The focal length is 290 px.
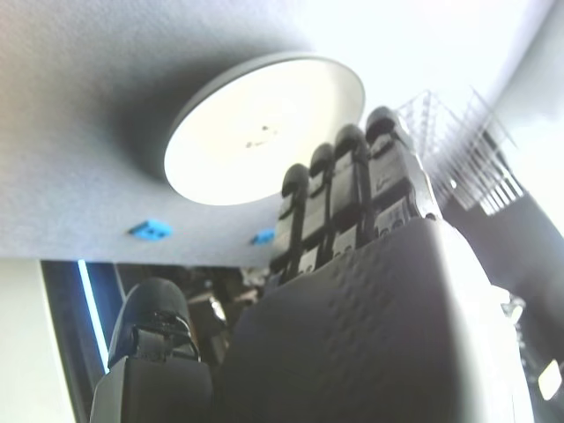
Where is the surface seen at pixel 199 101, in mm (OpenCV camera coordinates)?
(-63, -76, 178)

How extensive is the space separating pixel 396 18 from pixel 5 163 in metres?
0.30

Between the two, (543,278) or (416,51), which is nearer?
(416,51)

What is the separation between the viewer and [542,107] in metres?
0.43

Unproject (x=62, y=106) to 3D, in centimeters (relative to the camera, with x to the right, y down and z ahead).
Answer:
(-14.2, -7.1, 16.9)

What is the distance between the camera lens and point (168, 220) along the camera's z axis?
13.79 inches

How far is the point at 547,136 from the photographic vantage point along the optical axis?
0.46m

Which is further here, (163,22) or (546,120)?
(546,120)

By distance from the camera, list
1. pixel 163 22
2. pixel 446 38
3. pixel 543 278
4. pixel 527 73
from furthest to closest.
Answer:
pixel 543 278, pixel 527 73, pixel 446 38, pixel 163 22

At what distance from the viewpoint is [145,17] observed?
0.488ft

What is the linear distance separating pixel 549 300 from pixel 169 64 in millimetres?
770

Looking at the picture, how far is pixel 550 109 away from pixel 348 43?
379 mm

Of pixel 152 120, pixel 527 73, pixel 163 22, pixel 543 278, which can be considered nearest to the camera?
pixel 163 22

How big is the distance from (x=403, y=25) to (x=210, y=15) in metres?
0.17

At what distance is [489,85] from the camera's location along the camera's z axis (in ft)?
1.41

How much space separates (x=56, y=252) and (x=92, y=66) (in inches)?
9.09

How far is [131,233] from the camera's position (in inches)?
13.27

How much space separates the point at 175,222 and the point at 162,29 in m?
0.24

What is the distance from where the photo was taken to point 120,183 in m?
0.25

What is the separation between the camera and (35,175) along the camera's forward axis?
0.20 metres

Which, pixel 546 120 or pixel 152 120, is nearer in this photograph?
pixel 152 120

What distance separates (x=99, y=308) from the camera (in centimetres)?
55.3

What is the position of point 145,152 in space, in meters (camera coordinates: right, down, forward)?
(-0.126, -0.059, 0.234)
